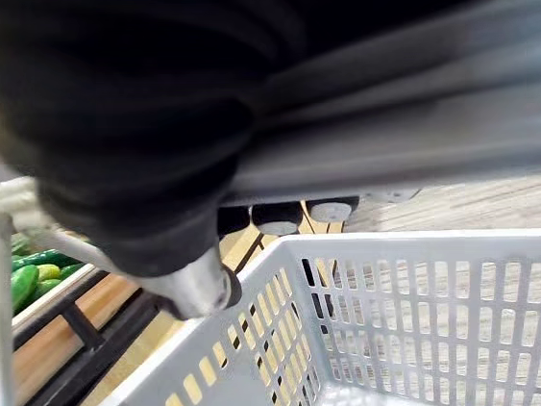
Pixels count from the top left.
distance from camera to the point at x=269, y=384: 254 millimetres
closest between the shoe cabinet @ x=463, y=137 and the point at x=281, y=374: no shoe cabinet visible
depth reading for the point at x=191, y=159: 56 millimetres
